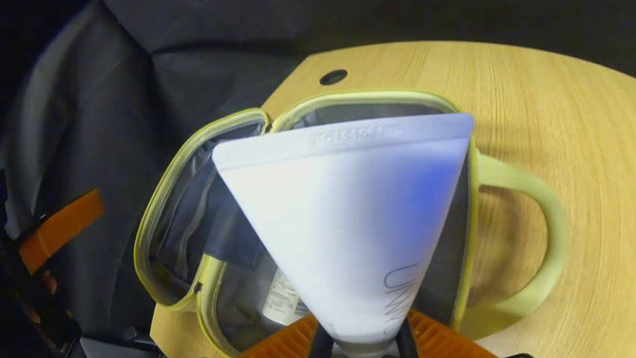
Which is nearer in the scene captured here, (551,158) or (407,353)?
(407,353)

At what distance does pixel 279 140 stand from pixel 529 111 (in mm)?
344

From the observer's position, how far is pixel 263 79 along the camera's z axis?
54.5 cm

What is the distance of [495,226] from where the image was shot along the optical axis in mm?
196

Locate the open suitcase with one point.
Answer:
(171, 241)

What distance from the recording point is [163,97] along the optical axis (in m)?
0.547

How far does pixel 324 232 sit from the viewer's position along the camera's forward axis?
0.066m

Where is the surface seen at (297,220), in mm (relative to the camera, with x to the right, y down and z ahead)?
(-6, 12, 65)

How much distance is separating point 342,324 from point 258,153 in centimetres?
8.9

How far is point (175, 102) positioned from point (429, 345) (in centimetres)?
72.2

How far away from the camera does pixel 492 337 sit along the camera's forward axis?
0.457ft

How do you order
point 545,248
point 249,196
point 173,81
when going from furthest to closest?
1. point 173,81
2. point 545,248
3. point 249,196

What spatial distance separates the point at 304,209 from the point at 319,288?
1.51 inches

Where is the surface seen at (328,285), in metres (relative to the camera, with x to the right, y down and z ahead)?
(0.003, 0.040, 0.078)

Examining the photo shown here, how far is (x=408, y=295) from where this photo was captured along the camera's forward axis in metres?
0.085

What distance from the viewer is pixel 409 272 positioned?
7.6cm

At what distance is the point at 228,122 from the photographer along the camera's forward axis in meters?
0.342

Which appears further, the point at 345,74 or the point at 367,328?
the point at 345,74

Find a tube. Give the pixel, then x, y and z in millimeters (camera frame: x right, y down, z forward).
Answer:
(349, 226), at (8, 14, 64)
